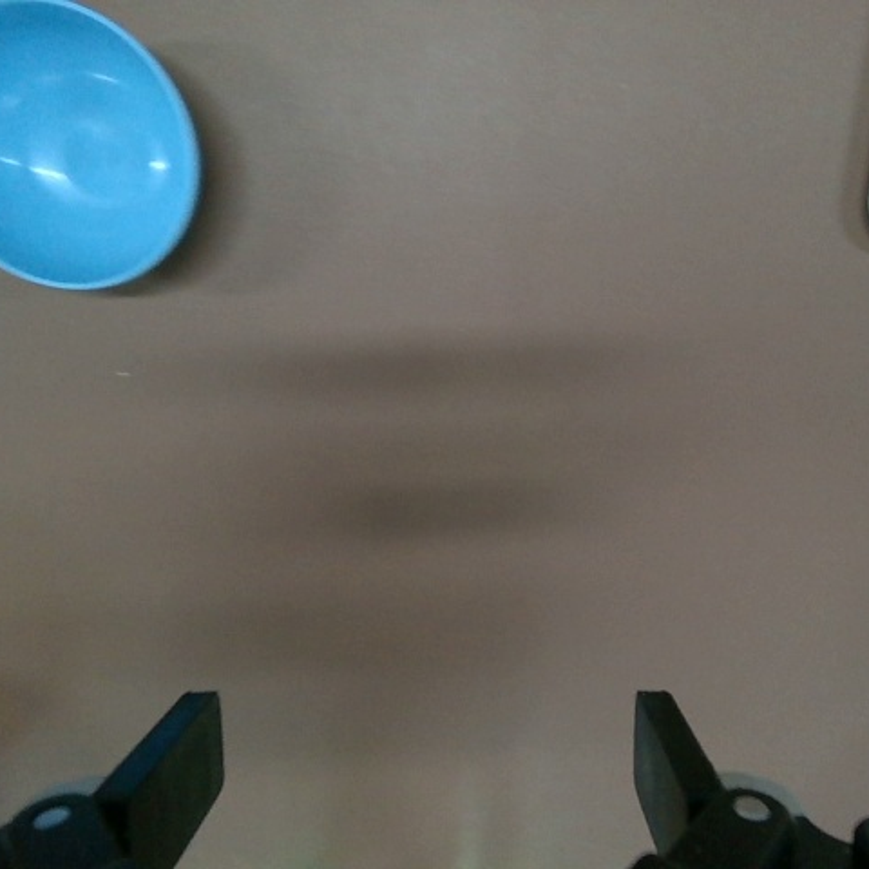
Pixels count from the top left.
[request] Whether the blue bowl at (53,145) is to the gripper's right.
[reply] No
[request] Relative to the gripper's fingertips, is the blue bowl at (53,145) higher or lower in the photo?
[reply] Higher
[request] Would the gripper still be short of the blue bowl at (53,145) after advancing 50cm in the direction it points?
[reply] No
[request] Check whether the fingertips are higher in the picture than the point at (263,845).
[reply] Yes
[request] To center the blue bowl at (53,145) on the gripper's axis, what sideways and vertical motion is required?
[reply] 21.7cm left; 20.3cm up
